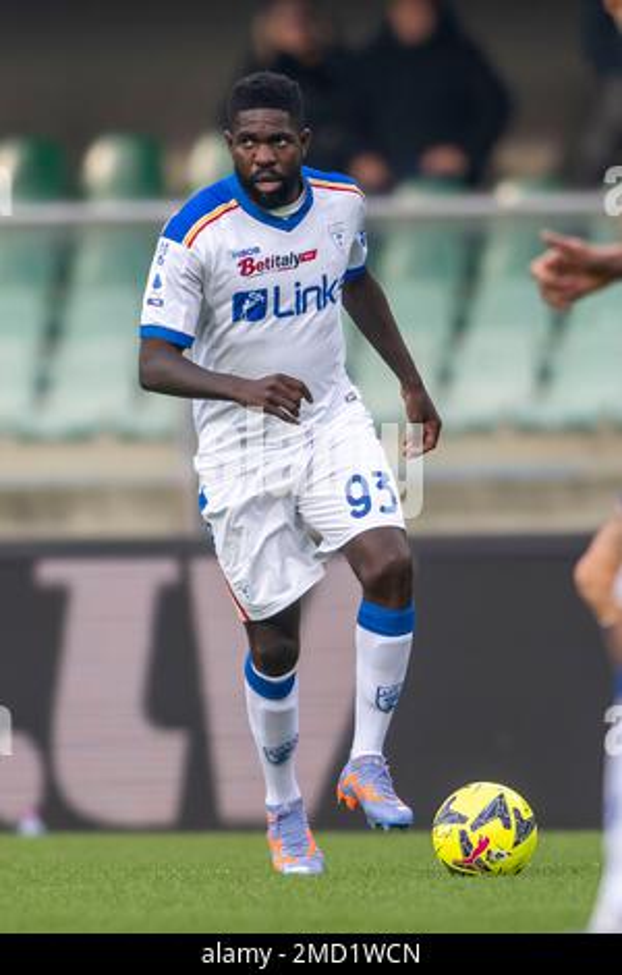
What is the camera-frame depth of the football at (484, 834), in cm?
808.6
